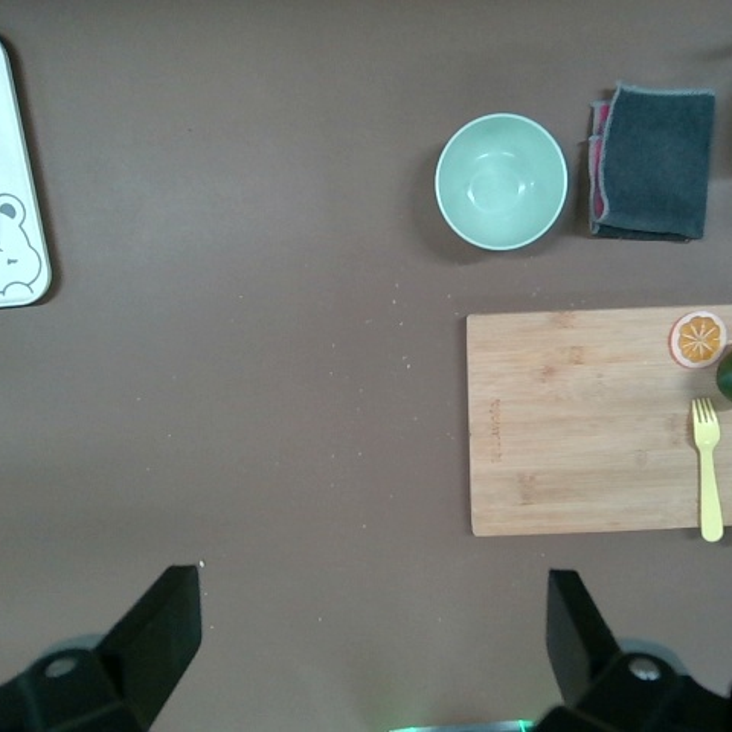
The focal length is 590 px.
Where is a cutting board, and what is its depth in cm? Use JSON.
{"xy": [583, 421], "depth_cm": 61.3}
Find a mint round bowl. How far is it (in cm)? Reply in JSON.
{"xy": [500, 182], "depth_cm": 56.9}
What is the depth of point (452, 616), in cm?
66.9
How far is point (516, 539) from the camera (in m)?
0.65
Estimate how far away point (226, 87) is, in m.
0.57
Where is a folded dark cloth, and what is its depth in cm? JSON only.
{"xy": [653, 160], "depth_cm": 56.3}
